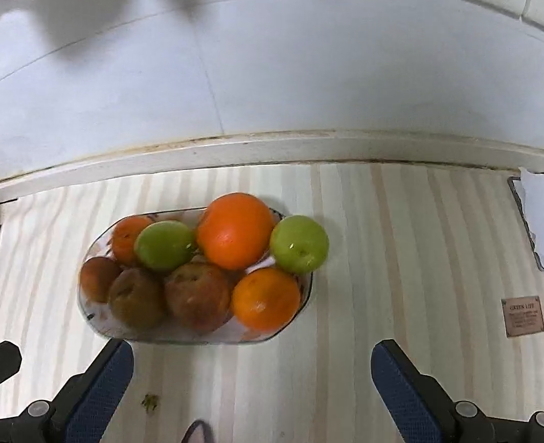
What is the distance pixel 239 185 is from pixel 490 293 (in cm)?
35.1

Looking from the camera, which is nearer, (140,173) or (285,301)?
(285,301)

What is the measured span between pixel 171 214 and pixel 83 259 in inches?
5.86

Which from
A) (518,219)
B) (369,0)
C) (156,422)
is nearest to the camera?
(369,0)

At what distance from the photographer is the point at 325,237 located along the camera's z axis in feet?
0.944

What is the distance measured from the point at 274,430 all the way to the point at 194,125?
367 mm

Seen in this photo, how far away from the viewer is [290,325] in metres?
0.315

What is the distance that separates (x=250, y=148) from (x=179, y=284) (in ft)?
0.701

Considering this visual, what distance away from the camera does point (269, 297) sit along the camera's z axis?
27.0cm

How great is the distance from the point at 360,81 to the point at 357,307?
0.252 metres

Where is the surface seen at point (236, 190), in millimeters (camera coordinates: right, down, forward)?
(-46, -41, 412)

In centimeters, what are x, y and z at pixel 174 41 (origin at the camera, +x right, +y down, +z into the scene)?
(-9.7, -19.0, 28.1)

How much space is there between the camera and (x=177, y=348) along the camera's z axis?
0.309 m

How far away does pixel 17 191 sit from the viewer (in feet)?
1.467

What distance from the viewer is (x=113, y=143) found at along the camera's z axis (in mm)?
402

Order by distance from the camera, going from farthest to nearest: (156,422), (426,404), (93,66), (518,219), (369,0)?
(518,219) > (93,66) > (156,422) > (369,0) > (426,404)

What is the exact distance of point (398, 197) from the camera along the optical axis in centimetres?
38.8

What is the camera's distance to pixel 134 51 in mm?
284

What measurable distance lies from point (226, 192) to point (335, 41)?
0.232 meters

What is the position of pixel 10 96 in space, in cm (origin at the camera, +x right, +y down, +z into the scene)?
(-34.4, -18.3, 29.2)

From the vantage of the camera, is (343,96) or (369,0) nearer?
(369,0)

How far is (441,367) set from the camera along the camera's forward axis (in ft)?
0.905

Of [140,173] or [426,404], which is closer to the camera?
[426,404]
